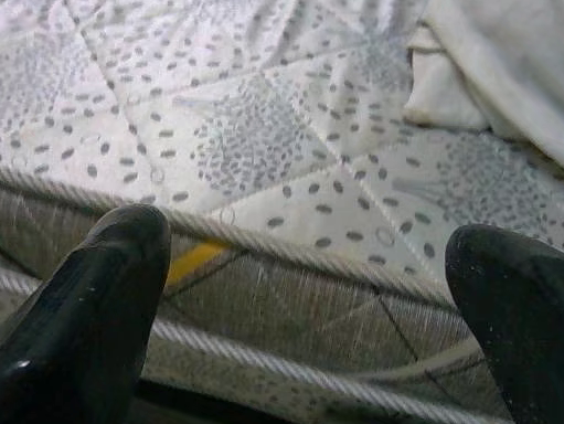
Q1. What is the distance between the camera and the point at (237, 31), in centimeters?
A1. about 34.7 cm

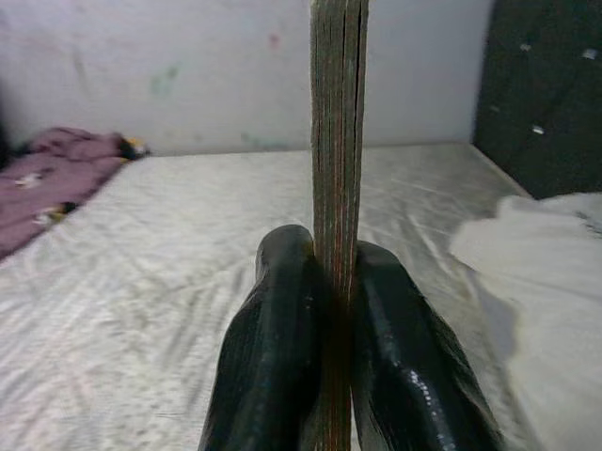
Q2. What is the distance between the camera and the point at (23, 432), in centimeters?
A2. about 50.8 cm

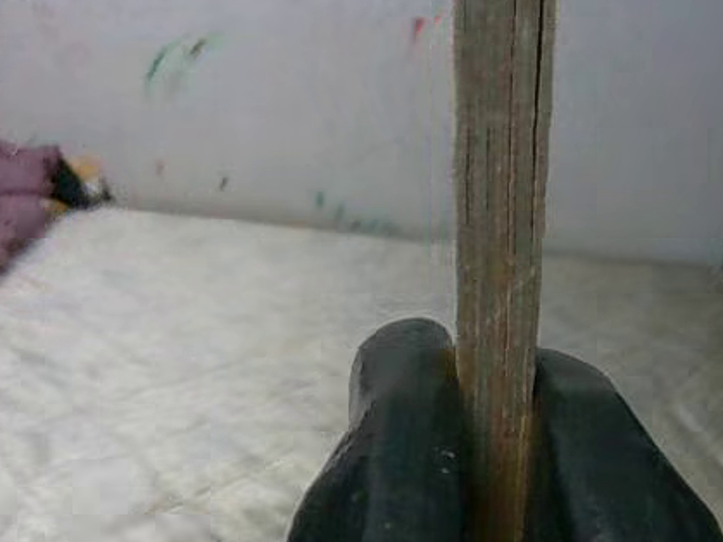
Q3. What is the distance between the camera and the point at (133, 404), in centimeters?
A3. about 79.7 cm

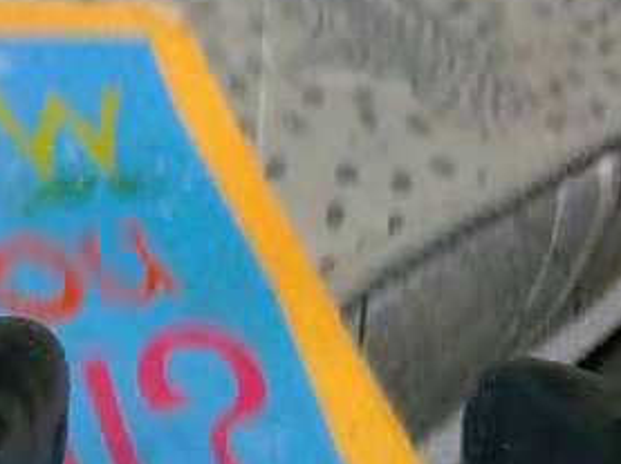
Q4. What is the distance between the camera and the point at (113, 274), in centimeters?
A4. about 15.8 cm

